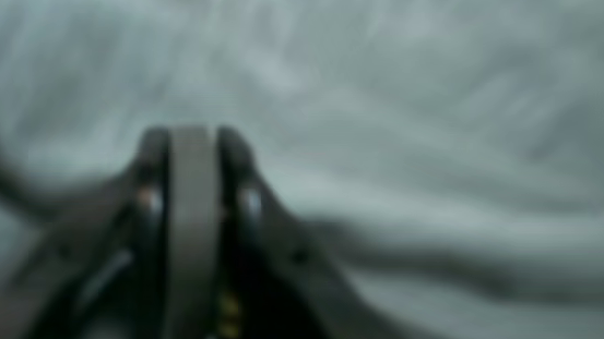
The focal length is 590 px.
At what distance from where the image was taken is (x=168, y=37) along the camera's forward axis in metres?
0.153

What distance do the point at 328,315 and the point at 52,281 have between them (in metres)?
0.037

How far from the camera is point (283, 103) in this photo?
171mm

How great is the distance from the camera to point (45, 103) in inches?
4.81

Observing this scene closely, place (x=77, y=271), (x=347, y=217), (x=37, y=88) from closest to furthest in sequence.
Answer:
(x=77, y=271)
(x=37, y=88)
(x=347, y=217)

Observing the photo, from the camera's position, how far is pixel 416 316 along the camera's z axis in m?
0.188

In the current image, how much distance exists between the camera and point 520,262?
0.659 ft

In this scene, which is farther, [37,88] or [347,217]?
[347,217]

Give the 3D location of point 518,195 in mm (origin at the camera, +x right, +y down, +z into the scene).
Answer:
(66, 9, 203)

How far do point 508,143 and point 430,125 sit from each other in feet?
0.092

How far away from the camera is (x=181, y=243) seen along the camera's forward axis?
96mm

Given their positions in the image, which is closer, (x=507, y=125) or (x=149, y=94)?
(x=149, y=94)

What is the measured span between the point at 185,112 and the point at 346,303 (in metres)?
0.088

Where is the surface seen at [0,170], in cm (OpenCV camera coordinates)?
(-6.3, 0.0, 11.6)

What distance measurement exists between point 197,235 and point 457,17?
13.3cm

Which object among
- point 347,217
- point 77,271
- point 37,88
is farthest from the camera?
point 347,217

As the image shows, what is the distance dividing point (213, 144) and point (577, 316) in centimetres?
15.2

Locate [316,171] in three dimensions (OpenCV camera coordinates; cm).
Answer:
(0.3, 0.1, 17.3)

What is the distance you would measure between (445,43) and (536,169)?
0.050 m

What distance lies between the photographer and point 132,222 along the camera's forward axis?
9.2 centimetres

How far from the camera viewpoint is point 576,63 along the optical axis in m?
0.217

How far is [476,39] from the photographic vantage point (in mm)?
201

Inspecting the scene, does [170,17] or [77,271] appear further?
[170,17]
